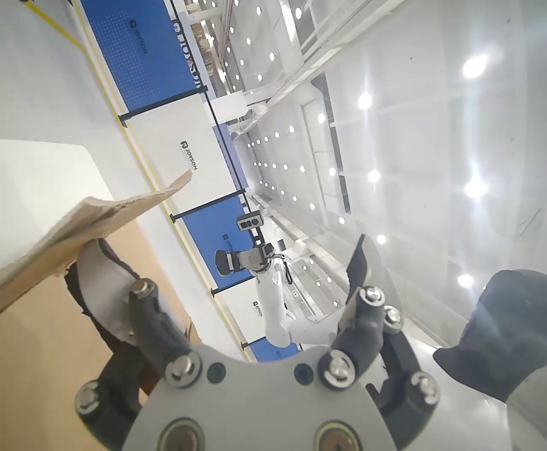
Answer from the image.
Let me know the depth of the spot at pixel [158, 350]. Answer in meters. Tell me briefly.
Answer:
It's roughly 0.07 m from the lens.
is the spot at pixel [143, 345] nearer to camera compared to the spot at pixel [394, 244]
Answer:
yep
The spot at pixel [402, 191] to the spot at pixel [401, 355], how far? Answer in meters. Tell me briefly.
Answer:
Estimated: 5.04 m.
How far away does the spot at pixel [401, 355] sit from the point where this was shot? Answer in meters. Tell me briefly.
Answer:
It's about 0.07 m away.
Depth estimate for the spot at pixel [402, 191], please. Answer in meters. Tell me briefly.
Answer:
Somewhere near 4.14 m.
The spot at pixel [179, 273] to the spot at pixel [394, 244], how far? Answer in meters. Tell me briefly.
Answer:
Approximately 4.72 m.
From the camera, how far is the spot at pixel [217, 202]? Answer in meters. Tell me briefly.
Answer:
Estimated at 3.06 m.
